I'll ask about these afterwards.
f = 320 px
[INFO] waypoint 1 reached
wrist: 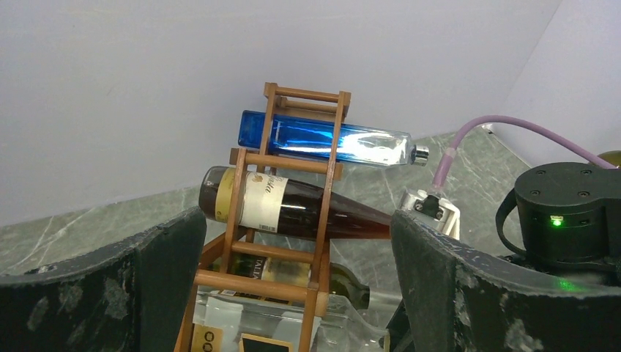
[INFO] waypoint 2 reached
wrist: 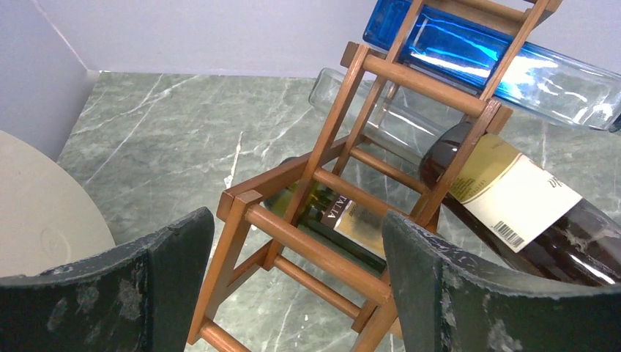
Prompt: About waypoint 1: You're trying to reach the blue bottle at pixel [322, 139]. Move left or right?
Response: right

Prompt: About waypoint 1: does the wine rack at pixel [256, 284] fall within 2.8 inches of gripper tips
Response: No.

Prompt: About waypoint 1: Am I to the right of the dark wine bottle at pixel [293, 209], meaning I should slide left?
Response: Yes.

